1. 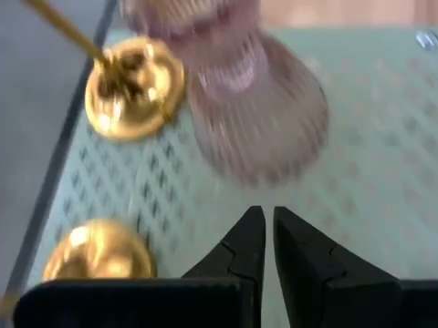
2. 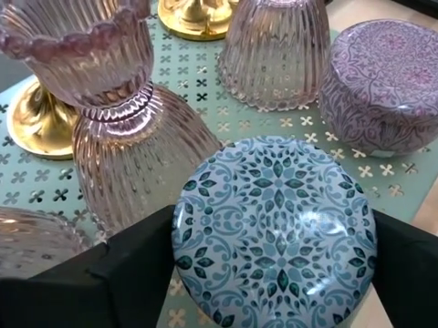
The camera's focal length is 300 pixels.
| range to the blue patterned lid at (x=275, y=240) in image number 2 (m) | 0.077 |
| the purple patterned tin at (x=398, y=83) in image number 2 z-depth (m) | 0.110 |
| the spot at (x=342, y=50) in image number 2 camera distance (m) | 0.123 |
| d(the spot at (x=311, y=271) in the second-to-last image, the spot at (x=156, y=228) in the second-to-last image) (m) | 0.106 |
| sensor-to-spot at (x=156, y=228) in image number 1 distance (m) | 0.155 |
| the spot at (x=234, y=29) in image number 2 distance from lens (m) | 0.154 |
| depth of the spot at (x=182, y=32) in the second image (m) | 0.195 |
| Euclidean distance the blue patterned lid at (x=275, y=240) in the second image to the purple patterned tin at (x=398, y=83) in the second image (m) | 0.082 |
